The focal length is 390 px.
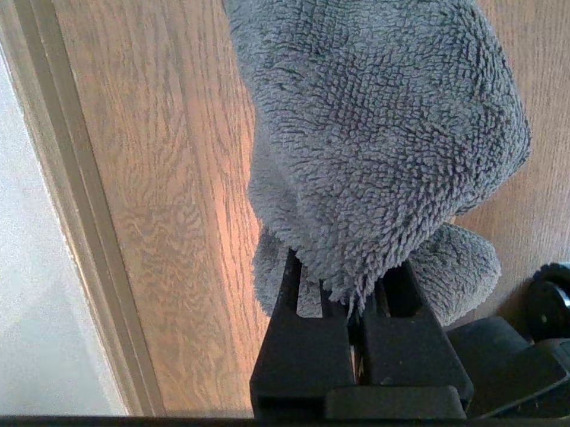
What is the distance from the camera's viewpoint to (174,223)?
53.6cm

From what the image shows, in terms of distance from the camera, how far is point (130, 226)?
0.541 m

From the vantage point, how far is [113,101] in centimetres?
46.6

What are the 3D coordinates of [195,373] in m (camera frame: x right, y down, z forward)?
(-0.148, 0.268, 0.650)

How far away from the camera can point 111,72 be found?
0.452m

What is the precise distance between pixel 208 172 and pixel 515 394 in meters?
0.412

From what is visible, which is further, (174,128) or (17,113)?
(174,128)

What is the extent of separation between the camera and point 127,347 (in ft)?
1.892

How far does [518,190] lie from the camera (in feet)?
1.570

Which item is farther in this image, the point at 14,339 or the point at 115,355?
the point at 115,355

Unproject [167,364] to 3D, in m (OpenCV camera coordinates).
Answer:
(-0.193, 0.250, 0.646)

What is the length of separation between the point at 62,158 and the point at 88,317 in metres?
0.206

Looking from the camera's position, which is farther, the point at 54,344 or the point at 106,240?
the point at 106,240

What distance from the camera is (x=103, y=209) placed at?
1.703ft

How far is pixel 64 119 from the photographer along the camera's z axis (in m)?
0.443

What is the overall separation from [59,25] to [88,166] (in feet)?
0.512

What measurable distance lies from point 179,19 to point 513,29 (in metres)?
0.359

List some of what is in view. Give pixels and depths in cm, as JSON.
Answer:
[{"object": "skirting", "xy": [74, 208], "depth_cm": 46.6}]
